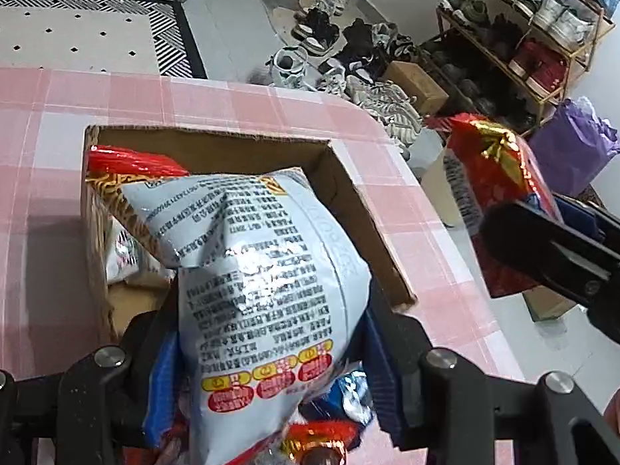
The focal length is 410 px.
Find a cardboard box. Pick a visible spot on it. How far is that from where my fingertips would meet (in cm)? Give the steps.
Where the fingertips would meet: pixel (279, 285), depth: about 13.1 cm
Cardboard box: pixel (426, 94), depth: about 200.3 cm
Forward = object depth - fingertip depth = 200.3 - 13.1 = 187.2 cm
Right of the fingertips: about 75.3 cm
Down from the fingertips: about -46.5 cm
Total distance = sqrt(forward^2 + right^2 + down^2) = sqrt(187.2^2 + 75.3^2 + (-46.5)^2) = 207.1 cm
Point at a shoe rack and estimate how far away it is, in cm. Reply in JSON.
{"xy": [581, 58], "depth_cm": 160.8}
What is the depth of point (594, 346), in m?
1.537
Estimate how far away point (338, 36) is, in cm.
234.3
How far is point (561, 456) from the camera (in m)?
0.048
